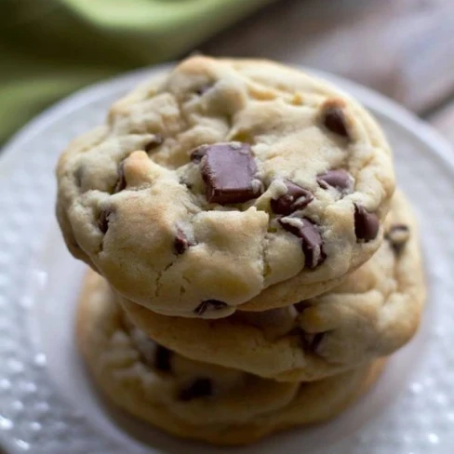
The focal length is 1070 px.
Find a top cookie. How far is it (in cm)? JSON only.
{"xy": [227, 188], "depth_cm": 26.0}
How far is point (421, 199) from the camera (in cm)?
34.4
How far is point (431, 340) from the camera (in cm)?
31.6
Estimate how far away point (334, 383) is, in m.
0.30
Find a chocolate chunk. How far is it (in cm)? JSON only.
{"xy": [229, 173], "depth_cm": 26.3}
